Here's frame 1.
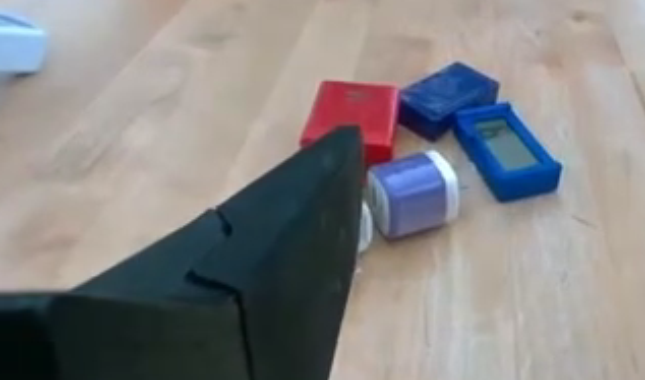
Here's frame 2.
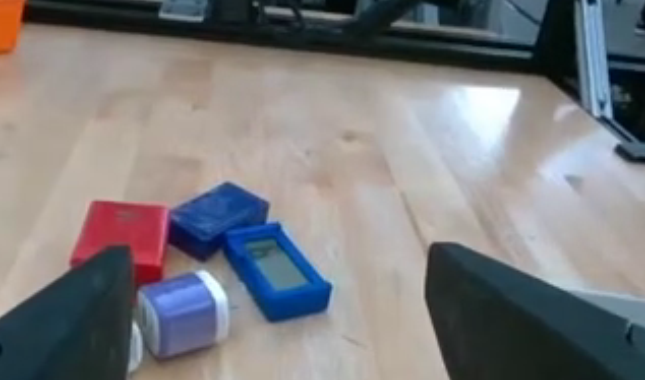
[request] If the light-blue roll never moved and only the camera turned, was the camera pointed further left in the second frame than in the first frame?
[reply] no
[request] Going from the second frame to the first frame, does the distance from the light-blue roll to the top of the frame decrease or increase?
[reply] decrease
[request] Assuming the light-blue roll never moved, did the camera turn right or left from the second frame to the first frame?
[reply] left
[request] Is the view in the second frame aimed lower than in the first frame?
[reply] no
